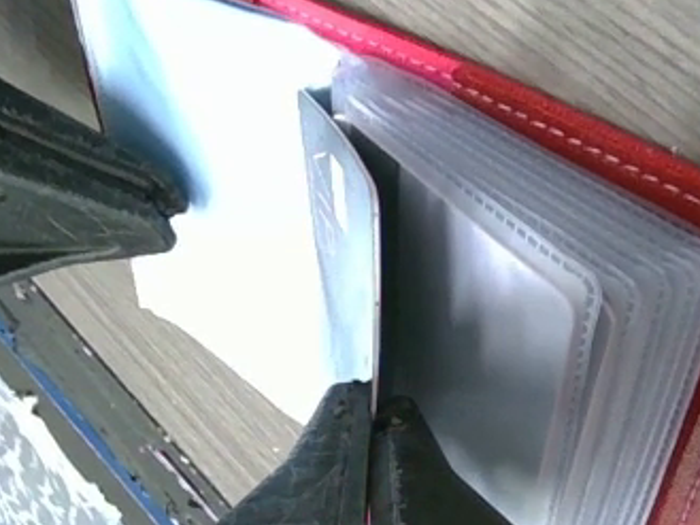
[request] Give the depth of the surface at (298, 43) relative to the camera. (in m) A rough figure will do.
[reply] 0.16 metres
[request] Camera distance of the surface at (222, 466)? (in m) A rough figure will do.
[reply] 0.29 metres
[request] The surface at (384, 396) and the surface at (28, 451): which one is nearer to the camera?
[reply] The surface at (384, 396)
[request] camera to the surface at (269, 438) distance pls
(in m) A rough figure will do.
[reply] 0.25 metres
[request] which of the surface at (384, 311) and the surface at (637, 245) does the camera see from farther away
[reply] The surface at (384, 311)
[request] What is the direct line distance between the surface at (384, 311) and the surface at (222, 466)? (in m) A rough figure will do.
[reply] 0.16 metres
[request] Distance from the surface at (637, 245) to the surface at (298, 43)? (in m) A rough figure will do.
[reply] 0.07 metres
